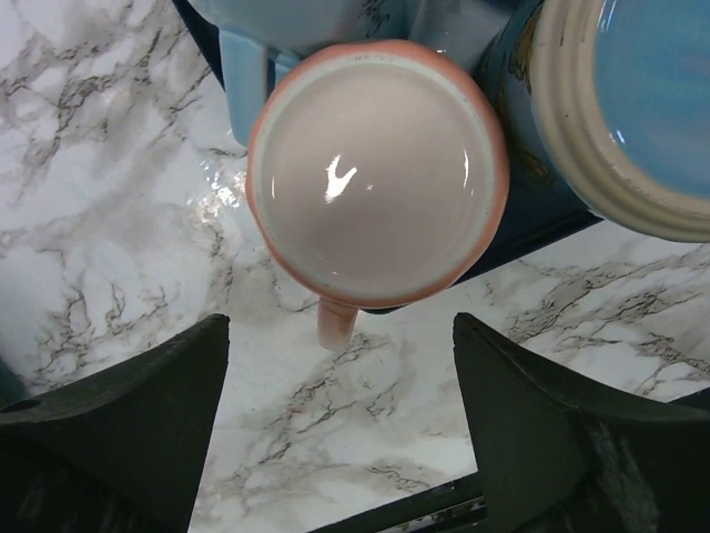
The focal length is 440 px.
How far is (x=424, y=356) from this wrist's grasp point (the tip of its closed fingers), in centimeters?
11.4

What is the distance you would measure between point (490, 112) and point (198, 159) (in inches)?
6.40

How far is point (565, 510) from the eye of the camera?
0.072 m

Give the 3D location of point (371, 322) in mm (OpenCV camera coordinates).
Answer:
(7, 30, 247)

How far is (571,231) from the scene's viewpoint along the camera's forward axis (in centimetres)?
20.1

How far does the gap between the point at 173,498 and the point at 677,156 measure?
0.139 m

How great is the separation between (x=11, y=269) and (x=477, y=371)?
0.950ft

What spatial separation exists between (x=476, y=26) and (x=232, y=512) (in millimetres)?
341

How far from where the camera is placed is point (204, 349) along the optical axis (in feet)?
0.418

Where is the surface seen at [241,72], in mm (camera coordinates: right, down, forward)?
(-37, -62, 136)

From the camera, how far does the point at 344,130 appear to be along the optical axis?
12.4 cm

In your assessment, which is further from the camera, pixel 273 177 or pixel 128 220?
pixel 128 220

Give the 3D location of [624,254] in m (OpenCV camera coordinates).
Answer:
(0.133, -0.007, 0.216)

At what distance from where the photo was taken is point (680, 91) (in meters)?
0.089

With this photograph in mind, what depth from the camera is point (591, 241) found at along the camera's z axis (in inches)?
8.48

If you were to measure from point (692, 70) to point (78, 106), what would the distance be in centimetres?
26.1

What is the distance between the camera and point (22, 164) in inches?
9.55

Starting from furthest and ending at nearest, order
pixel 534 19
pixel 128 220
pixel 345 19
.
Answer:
pixel 128 220 > pixel 345 19 > pixel 534 19

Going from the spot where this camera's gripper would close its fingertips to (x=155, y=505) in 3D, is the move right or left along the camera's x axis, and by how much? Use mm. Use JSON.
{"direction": "left", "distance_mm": 39}

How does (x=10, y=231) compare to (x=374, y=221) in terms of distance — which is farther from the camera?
(x=10, y=231)

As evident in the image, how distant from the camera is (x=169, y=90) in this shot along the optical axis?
0.716ft

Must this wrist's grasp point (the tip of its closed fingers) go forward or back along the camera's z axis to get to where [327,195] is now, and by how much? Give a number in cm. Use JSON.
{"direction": "back", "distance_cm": 2.0}

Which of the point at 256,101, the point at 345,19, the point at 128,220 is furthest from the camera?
the point at 128,220

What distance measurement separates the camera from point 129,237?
0.249 metres

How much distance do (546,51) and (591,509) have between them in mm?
88

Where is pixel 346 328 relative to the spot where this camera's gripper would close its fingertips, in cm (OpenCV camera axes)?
(0.2, 0.3, 1.5)

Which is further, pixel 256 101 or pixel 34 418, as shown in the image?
pixel 256 101
